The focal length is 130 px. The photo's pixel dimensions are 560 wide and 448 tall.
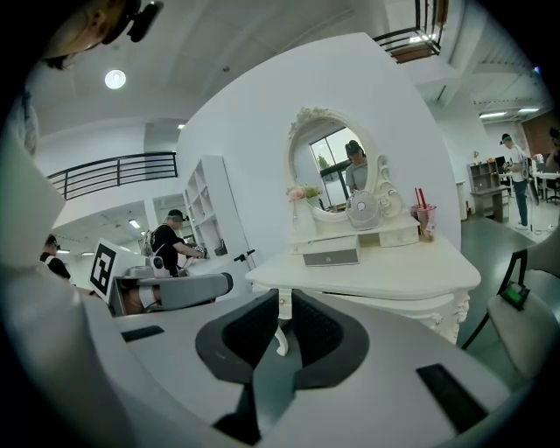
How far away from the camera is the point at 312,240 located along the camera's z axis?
2.399 feet

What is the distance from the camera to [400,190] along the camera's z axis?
1.646 ft

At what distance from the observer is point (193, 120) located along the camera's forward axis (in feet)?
5.741

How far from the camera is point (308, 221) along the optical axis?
0.779 meters

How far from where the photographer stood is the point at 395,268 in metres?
0.351

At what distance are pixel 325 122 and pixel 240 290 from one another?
154.2 centimetres

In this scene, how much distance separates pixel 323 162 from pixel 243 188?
2.634ft

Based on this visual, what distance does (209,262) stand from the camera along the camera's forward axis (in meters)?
1.492

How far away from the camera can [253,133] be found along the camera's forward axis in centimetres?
100.1

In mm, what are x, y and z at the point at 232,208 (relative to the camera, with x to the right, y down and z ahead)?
(-537, -176, 1368)

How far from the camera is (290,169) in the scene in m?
0.832

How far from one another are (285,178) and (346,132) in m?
0.472

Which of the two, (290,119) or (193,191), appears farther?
(193,191)

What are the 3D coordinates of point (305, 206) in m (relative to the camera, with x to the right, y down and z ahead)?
(0.143, -0.108, 0.775)

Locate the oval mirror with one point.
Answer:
(332,175)

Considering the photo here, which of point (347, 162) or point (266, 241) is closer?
point (347, 162)

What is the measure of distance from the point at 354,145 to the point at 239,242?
1.289 meters

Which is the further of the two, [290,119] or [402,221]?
[290,119]
